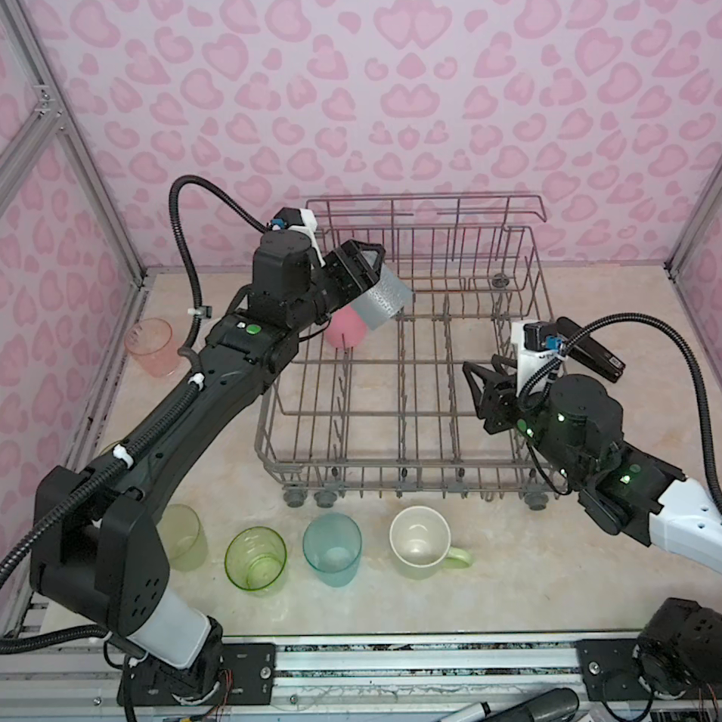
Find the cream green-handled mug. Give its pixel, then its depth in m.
(420, 546), 0.844 m
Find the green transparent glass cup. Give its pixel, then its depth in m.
(255, 559), 0.842 m
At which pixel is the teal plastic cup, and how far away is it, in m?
(333, 545), 0.853 m
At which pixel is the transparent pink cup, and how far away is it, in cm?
(163, 354), 103.0 cm
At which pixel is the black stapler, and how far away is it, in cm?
(599, 354), 103.7 cm
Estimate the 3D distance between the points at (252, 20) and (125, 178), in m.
0.41
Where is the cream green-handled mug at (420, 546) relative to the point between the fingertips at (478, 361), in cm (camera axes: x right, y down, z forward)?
-7.3, 28.2, 7.0
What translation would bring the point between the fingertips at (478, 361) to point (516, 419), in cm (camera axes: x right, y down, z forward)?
2.9, 6.3, -9.6
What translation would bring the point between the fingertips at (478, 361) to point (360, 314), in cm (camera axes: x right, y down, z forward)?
-16.2, -6.4, 1.4
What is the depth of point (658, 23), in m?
0.89
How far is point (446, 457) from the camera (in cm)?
91.6
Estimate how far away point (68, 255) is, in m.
1.03
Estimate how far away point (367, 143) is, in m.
1.04
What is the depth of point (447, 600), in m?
0.81
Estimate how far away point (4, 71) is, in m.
0.85
